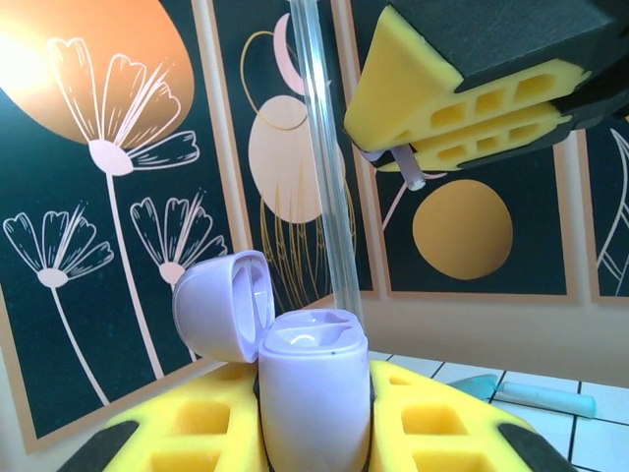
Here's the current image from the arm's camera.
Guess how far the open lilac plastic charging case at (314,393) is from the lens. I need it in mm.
Approx. 62 mm
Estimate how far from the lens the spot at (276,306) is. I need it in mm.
Approx. 705 mm
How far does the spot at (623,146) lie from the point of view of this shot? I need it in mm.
Approx. 538 mm
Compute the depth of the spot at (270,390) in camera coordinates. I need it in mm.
Approx. 65 mm
